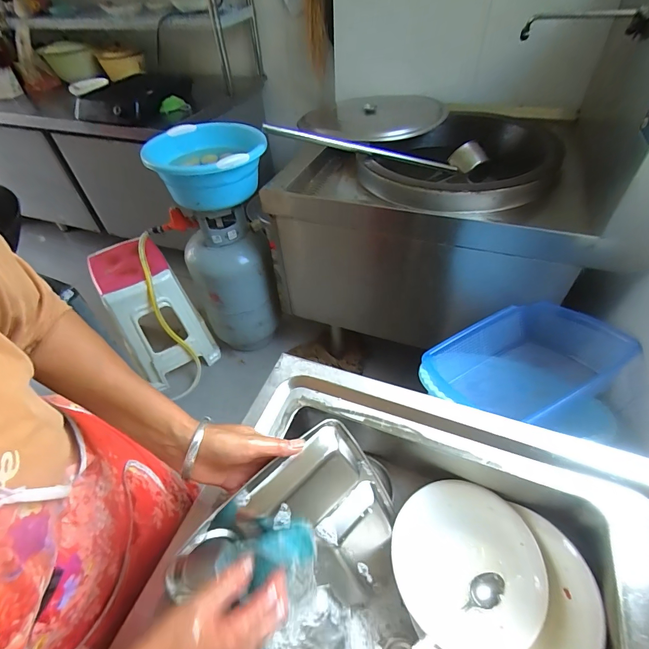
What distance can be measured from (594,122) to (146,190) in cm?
171.6

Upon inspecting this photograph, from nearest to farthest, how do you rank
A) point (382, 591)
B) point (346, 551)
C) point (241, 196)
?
point (346, 551) → point (382, 591) → point (241, 196)

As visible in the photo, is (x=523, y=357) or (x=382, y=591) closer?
(x=382, y=591)

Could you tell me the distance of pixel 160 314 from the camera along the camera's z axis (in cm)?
124.8

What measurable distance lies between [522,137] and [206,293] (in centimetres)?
110.8

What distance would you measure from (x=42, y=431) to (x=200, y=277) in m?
1.074

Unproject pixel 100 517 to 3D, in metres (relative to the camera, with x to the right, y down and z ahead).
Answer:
(-0.233, 0.199, 0.373)

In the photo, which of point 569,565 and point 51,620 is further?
point 569,565

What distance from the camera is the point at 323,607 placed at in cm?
43.6

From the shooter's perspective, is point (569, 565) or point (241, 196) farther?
point (241, 196)

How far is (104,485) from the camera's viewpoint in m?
0.393

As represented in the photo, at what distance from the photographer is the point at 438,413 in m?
0.505

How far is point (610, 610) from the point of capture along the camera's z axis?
37.8cm

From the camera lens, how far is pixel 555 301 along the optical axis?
0.862m

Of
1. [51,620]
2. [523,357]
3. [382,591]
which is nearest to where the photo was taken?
[51,620]

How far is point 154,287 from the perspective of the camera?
3.994 ft

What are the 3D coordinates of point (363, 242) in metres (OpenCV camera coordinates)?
(0.110, -0.233, 1.002)

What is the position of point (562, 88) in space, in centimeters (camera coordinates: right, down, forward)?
(80.3, -79.6, 118.8)

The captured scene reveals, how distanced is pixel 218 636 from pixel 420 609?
290mm

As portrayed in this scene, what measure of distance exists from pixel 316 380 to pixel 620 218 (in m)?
0.678

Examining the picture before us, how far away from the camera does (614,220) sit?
702 millimetres

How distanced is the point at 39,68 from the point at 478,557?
2.458 metres

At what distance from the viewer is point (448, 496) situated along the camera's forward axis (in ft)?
1.770
